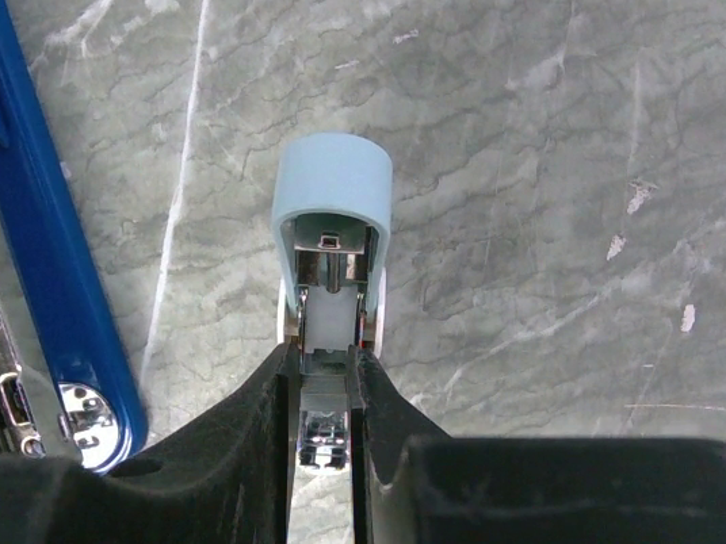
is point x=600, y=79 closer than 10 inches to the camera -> yes
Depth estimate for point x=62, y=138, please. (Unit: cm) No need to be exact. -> Roughly 17 centimeters from the viewpoint.
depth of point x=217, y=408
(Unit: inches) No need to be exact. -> 4 inches from the camera.
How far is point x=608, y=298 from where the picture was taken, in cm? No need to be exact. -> The depth is 18 centimeters.
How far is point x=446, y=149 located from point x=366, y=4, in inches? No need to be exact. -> roughly 2 inches
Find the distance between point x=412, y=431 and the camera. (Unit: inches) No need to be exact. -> Roughly 3 inches from the viewpoint.
